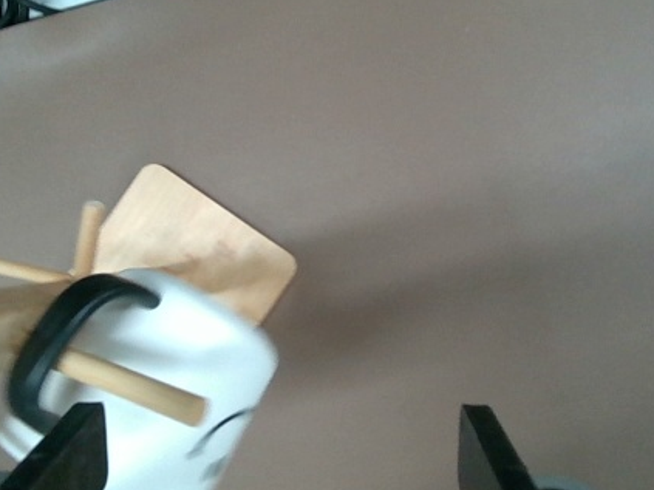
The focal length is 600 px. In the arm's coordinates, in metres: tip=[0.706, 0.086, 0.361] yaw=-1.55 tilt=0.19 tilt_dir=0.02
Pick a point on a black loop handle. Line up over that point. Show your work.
Black loop handle: pixel (91, 292)
Where the gripper would land: (312, 323)
Offset right in the picture ≈ -0.069 m
Offset up in the picture ≈ 0.038 m
Picture right, in the arm's axes = (cos(yaw), sin(yaw)) = (cos(-1.55), sin(-1.55)) = (0.021, -1.000)
Picture up, in the arm's axes = (-sin(yaw), cos(yaw)) = (1.000, 0.021)
Move = offset right · picture right + offset up · picture up = -0.069 · (0.021, -1.000) + 0.038 · (1.000, 0.021) = (0.037, 0.070) m
Goal = tip + move = (0.706, 0.086) + (0.037, 0.070) = (0.743, 0.156) m
Distance to move = √(0.037² + 0.070²) = 0.079 m
Lined up already (within 0.02 m)? 0.079 ≥ 0.02, so no
